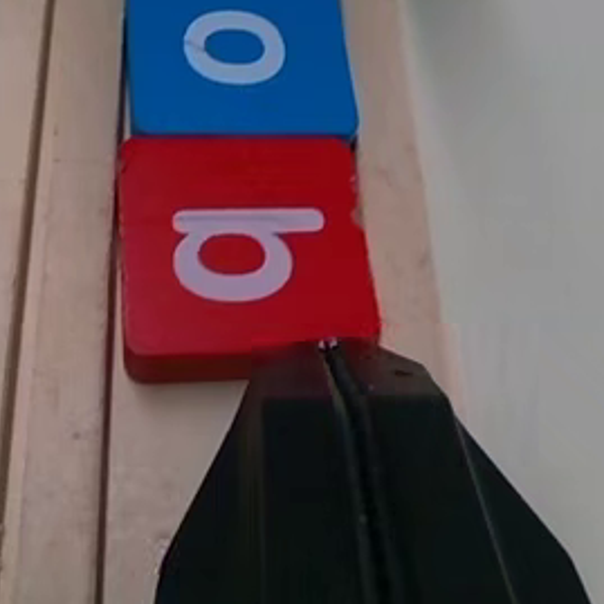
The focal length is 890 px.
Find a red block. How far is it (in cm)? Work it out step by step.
Pixel: (243, 243)
Endpoints: (123, 261), (368, 252)
Size in pixels = √((368 − 123)² + (261 − 252)²) = 245 px
True size ≈ 2.7 cm
Distance = focal length × true size / size in pixels = 890 × 2.7 / 245 = 9.8 cm
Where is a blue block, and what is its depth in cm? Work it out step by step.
Pixel: (234, 46)
Endpoints: (128, 48), (344, 51)
Size in pixels = √((344 − 128)² + (51 − 48)²) = 216 px
True size ≈ 2.7 cm
Distance = focal length × true size / size in pixels = 890 × 2.7 / 216 = 11.1 cm
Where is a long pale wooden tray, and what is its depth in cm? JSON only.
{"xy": [68, 468], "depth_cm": 9.1}
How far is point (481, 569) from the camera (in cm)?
6.2
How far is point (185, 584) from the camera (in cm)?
7.0
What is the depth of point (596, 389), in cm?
11.9
